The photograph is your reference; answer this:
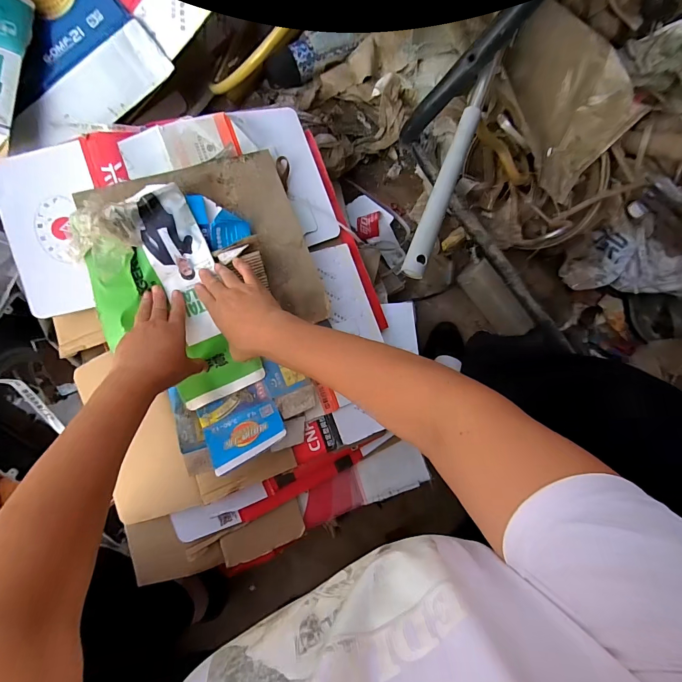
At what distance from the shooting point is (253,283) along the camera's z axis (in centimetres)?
47.7

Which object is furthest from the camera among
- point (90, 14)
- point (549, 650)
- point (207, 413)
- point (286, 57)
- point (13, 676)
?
point (286, 57)

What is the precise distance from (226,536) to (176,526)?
3.06 inches

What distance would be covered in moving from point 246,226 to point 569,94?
574 mm

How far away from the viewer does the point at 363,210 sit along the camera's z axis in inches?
30.22

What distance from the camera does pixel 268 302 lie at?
45.0cm

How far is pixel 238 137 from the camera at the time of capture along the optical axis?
593 millimetres

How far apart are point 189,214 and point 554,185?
64.1 cm

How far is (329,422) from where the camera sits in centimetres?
55.9

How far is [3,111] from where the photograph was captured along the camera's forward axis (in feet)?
1.806

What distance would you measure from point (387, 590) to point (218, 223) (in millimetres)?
498

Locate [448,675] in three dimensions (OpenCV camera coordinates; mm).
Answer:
(56, 173, 189)

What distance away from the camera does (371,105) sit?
73.2cm

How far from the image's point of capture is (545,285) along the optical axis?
2.534 ft

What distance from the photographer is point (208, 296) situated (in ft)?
1.638

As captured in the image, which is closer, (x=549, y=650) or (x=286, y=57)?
(x=549, y=650)

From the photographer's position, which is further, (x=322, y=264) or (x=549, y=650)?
(x=322, y=264)

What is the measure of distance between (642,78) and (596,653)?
848 mm

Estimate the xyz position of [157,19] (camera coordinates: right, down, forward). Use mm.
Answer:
(-293, -514, 582)

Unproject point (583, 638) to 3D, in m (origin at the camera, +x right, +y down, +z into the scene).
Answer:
(0.116, 0.142, 0.173)

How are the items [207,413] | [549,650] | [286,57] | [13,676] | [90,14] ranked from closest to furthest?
[549,650], [13,676], [207,413], [90,14], [286,57]

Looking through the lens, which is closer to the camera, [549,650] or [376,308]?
[549,650]

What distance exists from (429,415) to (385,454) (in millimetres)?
348
